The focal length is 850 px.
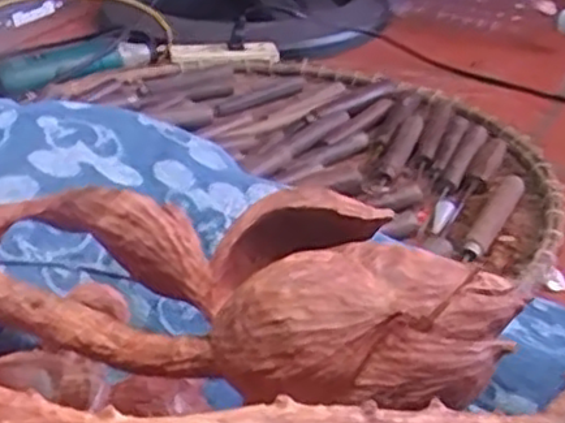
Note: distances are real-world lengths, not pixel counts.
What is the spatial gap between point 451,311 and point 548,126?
741 millimetres

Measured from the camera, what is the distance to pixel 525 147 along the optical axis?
0.753 m

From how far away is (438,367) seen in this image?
0.168 metres

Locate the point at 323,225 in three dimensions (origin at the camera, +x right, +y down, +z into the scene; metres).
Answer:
(0.009, 0.003, 0.188)

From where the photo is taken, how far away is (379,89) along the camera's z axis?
88.4cm

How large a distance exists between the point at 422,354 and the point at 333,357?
1.8cm

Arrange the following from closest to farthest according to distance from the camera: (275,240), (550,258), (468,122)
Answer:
(275,240), (550,258), (468,122)

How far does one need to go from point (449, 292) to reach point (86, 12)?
1145 millimetres

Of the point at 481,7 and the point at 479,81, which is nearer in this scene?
the point at 479,81

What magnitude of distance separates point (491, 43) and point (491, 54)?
0.046 feet

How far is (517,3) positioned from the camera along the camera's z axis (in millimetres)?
1020

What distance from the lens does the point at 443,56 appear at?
1004 mm

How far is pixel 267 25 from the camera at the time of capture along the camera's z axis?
101.6 centimetres

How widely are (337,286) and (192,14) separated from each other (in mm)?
992

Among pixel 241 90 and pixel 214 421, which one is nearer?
pixel 214 421

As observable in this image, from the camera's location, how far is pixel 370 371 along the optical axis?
0.167 meters

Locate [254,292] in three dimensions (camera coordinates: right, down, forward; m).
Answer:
(-0.006, 0.016, 0.170)

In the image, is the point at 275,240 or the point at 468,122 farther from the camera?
the point at 468,122

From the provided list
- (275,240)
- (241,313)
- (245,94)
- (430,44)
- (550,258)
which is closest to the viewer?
(241,313)

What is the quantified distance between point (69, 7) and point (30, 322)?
3.572ft

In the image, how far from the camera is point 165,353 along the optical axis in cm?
19.3

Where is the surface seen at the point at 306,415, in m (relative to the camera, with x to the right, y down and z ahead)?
(0.004, 0.034, 0.143)

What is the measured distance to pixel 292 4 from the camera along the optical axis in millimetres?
1031
